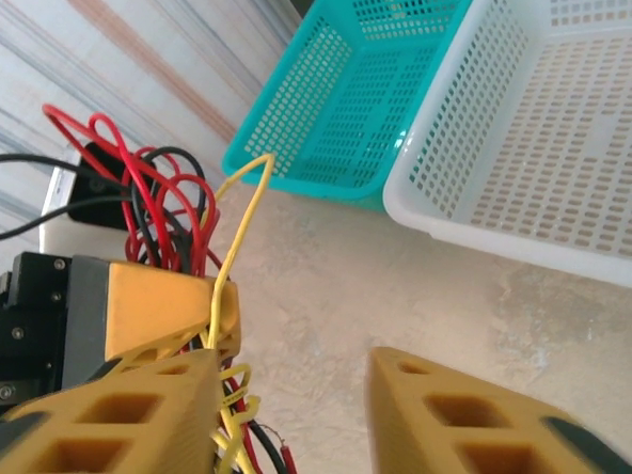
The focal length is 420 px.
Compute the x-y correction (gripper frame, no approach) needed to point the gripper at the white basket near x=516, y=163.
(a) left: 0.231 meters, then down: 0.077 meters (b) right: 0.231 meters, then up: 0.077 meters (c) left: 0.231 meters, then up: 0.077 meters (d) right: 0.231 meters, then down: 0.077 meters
d
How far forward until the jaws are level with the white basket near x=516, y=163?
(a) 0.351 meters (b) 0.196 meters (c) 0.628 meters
a
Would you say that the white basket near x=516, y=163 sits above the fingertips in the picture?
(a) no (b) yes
b
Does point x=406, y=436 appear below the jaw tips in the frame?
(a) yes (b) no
a
